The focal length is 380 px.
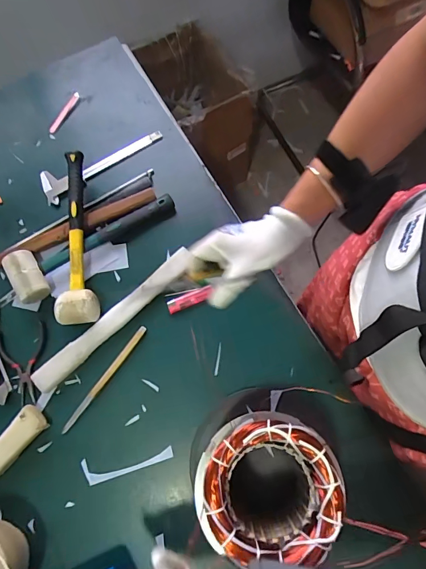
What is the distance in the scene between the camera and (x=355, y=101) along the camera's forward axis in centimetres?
38.5

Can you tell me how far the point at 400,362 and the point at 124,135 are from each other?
62.0cm

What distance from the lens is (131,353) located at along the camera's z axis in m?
0.587

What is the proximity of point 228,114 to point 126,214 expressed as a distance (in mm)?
701

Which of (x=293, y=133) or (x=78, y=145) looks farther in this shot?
(x=293, y=133)

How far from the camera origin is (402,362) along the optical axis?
355 mm

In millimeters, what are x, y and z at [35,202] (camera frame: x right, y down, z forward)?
(-311, -144, 674)

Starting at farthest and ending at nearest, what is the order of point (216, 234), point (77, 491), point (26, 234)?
point (26, 234), point (77, 491), point (216, 234)

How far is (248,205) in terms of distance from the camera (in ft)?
5.015

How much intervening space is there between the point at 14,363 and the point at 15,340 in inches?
1.42

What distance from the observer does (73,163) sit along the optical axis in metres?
0.632

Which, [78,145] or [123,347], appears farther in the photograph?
[78,145]

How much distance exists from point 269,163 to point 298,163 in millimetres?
150

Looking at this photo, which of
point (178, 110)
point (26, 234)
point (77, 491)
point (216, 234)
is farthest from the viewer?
point (178, 110)

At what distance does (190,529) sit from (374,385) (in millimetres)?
313

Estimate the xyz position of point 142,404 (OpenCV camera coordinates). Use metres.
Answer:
(-0.104, 0.176, 0.563)

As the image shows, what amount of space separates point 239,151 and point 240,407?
104.6 centimetres

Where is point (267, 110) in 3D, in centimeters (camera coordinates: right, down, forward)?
(24.8, -79.4, 175.6)

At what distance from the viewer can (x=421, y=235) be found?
0.343 meters

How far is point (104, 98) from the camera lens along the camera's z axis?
751 mm

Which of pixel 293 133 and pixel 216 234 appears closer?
pixel 216 234

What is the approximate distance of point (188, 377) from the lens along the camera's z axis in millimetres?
579

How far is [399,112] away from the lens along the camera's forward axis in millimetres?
357
